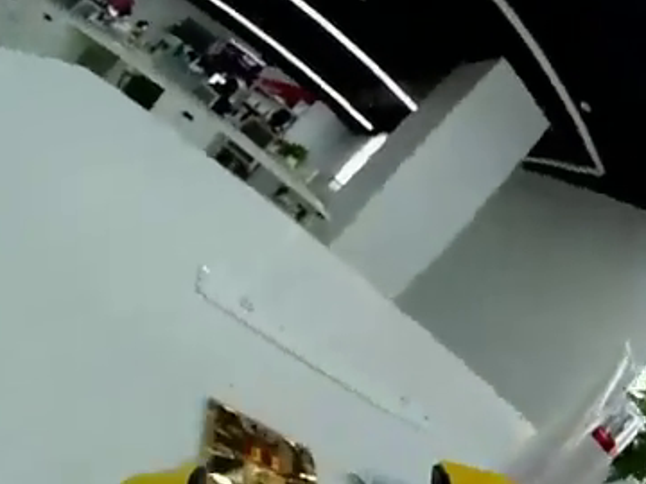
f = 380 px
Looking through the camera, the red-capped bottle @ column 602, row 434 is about 221 mm away.
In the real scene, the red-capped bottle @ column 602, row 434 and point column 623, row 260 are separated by 2682 mm, point to point.
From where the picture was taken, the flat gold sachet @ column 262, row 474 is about 134 mm away.
